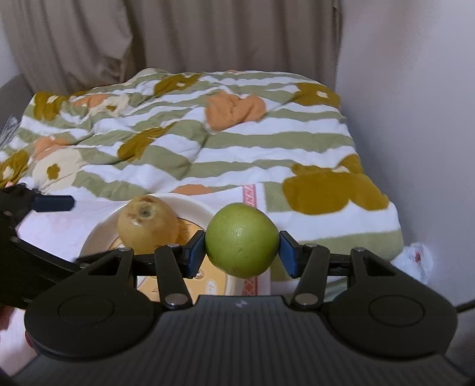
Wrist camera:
Between the claim that the smooth round green apple is further left than the yellow fruit @ (147, 224) and the claim that the yellow fruit @ (147, 224) is further left than the smooth round green apple, which is mistaken, the second claim or the first claim?
The first claim
If things can only be pushed leftward in the camera's view, which of the yellow fruit @ (147, 224) or the smooth round green apple should be pushed to widen the gap between them?
The yellow fruit
